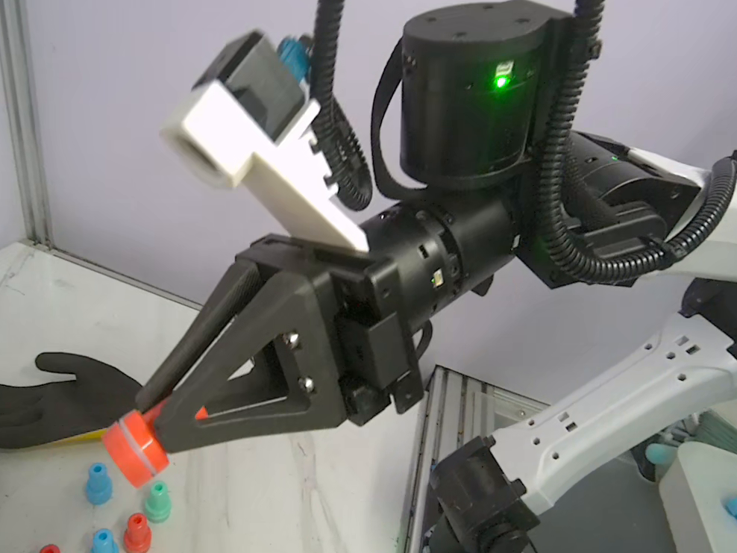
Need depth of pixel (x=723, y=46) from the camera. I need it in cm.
About 58.8 cm.
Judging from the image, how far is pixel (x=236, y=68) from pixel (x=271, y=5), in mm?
~515 mm
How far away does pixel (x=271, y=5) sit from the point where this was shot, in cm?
It's 63.1 cm away.
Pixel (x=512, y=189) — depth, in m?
Depth: 0.265 m.
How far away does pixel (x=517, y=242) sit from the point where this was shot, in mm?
Approximately 277 mm.
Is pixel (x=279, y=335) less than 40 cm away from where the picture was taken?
Yes.
